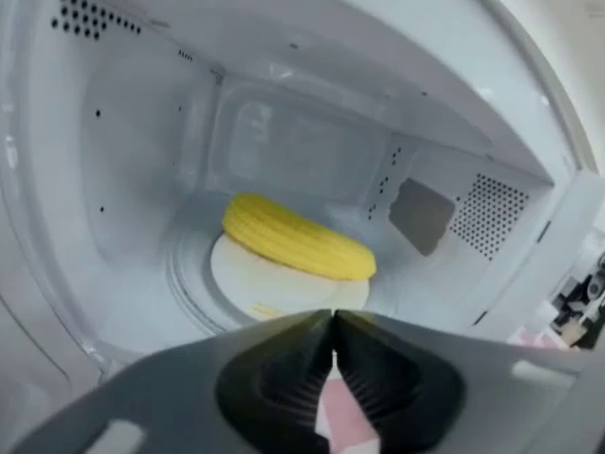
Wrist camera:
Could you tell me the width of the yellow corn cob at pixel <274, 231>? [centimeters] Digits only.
5
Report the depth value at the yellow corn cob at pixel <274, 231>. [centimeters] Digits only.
18
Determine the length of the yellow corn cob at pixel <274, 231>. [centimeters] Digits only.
15
